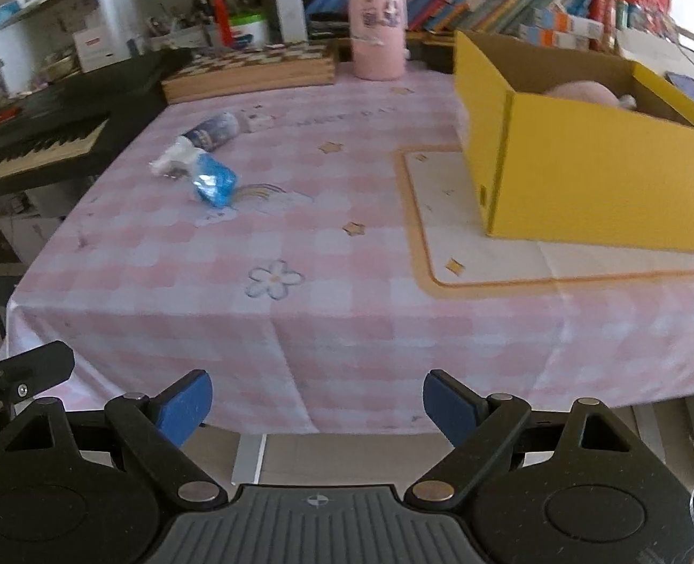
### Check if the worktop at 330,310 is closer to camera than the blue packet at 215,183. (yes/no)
yes

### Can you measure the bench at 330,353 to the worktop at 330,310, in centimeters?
3.8 cm

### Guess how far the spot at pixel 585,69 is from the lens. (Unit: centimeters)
35.3 cm

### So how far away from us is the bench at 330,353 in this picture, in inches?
10.9 in

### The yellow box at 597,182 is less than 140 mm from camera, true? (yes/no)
no

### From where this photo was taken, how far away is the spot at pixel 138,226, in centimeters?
33.8 cm

